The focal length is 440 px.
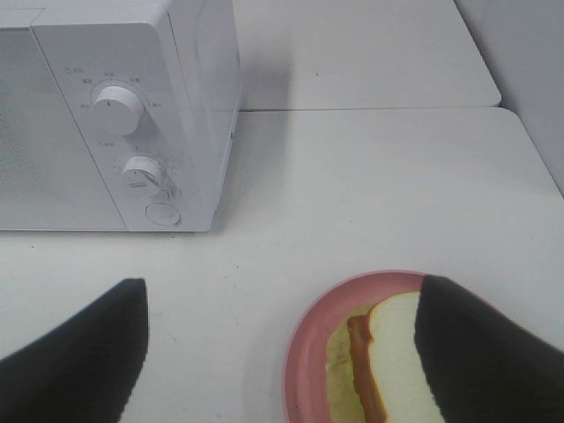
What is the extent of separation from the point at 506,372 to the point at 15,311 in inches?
19.14

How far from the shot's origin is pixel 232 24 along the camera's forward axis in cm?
59.2

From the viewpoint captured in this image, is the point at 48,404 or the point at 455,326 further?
the point at 455,326

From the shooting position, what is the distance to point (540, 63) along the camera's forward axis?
564mm

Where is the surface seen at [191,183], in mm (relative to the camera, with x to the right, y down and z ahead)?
(-87, -10, 426)

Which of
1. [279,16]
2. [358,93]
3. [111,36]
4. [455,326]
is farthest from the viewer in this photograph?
[279,16]

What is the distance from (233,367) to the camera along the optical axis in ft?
1.291

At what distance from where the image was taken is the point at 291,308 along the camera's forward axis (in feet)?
1.408

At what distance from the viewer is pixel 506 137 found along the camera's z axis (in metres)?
0.593

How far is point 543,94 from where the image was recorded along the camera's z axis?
1.831ft

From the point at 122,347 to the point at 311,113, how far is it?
576mm

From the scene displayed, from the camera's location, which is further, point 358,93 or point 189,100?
point 358,93

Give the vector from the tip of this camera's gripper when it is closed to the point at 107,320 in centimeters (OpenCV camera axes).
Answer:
(-3.7, -0.5, -2.7)

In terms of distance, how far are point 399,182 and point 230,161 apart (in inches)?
8.63

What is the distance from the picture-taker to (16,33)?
1.068ft

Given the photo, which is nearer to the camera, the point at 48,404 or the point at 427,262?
the point at 48,404

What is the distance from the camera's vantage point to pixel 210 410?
369 mm

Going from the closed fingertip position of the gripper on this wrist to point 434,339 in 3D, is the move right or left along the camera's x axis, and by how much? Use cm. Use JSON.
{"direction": "right", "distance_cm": 3.7}

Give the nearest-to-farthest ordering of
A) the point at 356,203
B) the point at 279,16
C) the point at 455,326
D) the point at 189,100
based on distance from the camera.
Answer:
the point at 455,326, the point at 189,100, the point at 356,203, the point at 279,16

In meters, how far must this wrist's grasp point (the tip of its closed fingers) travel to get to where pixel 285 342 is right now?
0.305

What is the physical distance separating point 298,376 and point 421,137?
37.0 cm

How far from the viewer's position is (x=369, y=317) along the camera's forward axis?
36.4 cm

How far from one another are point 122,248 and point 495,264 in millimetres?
399

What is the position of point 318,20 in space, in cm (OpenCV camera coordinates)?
(7.1, -33.3, 84.8)

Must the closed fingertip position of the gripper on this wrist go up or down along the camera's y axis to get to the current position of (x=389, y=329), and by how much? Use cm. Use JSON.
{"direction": "down", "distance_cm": 7.7}

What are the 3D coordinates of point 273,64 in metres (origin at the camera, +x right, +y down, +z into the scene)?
(-0.014, -0.219, 0.746)

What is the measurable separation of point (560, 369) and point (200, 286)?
1.328ft
